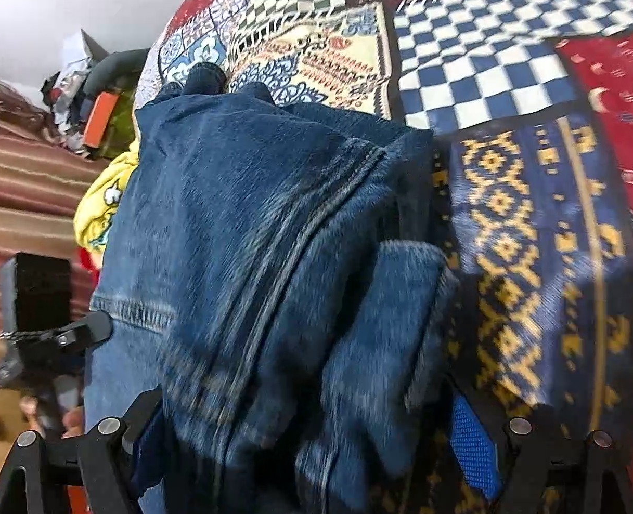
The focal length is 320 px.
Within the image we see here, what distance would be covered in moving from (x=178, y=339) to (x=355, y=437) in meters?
0.06

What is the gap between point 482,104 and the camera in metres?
0.12

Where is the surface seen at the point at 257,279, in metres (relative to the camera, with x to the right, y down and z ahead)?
(-0.015, 0.005, 0.078)

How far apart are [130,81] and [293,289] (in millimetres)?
1707

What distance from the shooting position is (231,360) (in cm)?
7.5

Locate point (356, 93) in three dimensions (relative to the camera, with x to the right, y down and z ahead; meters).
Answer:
(0.023, -0.094, 0.166)

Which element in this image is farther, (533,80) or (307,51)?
(307,51)

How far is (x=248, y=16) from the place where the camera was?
27.1 centimetres

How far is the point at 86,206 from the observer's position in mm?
533

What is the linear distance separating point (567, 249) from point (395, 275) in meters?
0.07

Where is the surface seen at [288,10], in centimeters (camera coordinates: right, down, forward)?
(-2.4, -22.9, 23.2)

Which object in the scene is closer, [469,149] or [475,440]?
[475,440]

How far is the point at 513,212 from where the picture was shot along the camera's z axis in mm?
104

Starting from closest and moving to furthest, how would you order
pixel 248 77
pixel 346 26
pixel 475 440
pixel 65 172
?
pixel 475 440 → pixel 346 26 → pixel 248 77 → pixel 65 172

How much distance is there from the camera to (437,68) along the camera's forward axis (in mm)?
139

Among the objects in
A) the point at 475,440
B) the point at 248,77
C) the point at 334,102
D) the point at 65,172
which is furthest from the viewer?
the point at 65,172

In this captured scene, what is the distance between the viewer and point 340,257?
0.265 feet

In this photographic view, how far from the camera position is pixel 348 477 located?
6.9 centimetres

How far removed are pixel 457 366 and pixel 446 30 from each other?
0.621 feet

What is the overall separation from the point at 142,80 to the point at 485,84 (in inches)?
24.39

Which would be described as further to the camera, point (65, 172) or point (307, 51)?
point (65, 172)

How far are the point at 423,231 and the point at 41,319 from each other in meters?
0.30

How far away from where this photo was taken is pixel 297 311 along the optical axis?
7.7 centimetres
